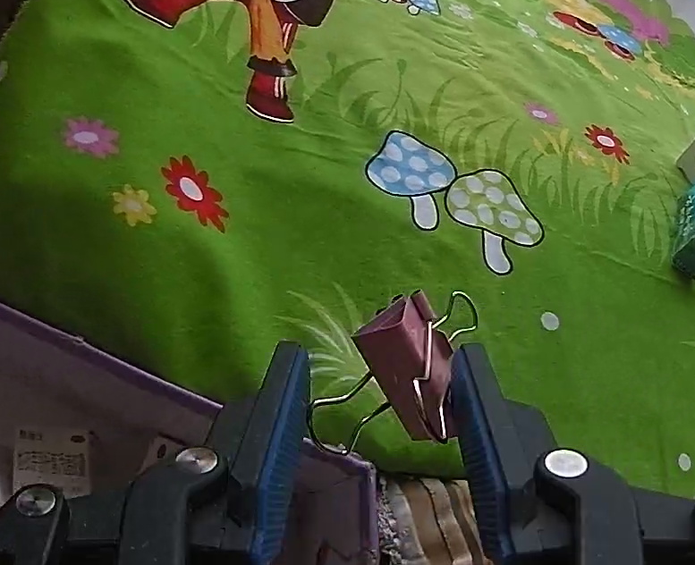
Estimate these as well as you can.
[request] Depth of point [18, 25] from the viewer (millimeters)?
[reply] 192 mm
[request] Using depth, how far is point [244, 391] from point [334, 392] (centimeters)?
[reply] 3.5 cm
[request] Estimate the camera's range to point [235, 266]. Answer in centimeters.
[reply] 21.9 cm
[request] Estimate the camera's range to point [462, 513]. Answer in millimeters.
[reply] 194 mm
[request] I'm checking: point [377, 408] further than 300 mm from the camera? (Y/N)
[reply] N
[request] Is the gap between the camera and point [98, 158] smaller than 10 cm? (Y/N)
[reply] N
